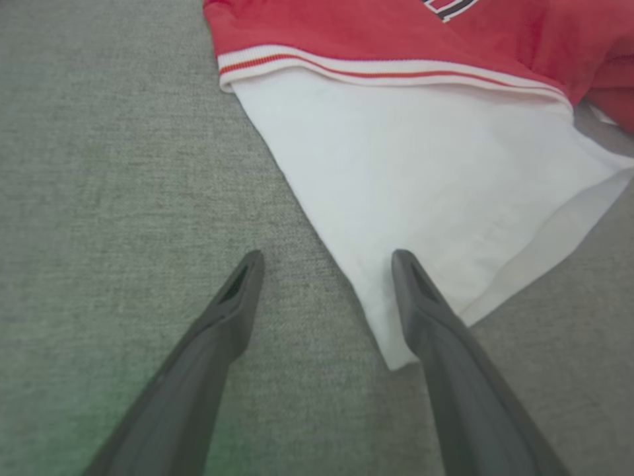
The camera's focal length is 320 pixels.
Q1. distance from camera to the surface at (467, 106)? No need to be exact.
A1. Estimated at 14 centimetres.

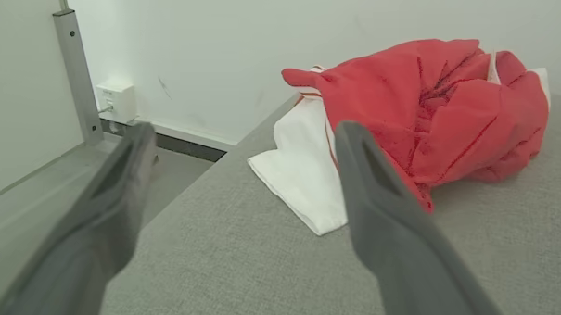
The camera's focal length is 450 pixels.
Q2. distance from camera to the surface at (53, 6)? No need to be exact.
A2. Estimated at 85 centimetres.

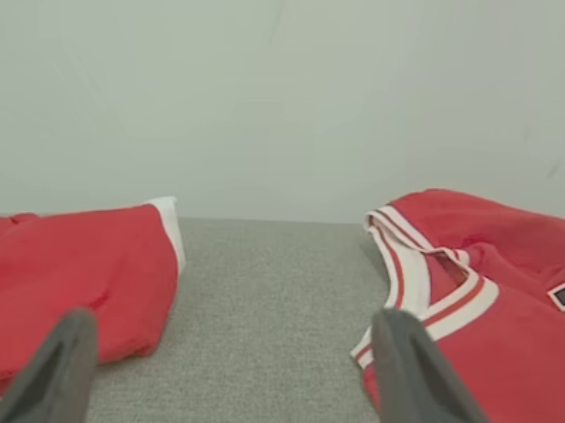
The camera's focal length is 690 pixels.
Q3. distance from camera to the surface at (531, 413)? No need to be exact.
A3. Estimated at 28 centimetres.

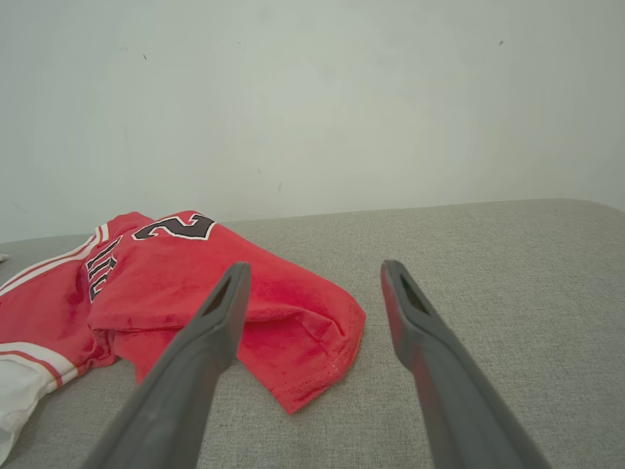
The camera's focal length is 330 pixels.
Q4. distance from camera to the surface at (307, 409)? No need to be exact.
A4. Estimated at 20 centimetres.

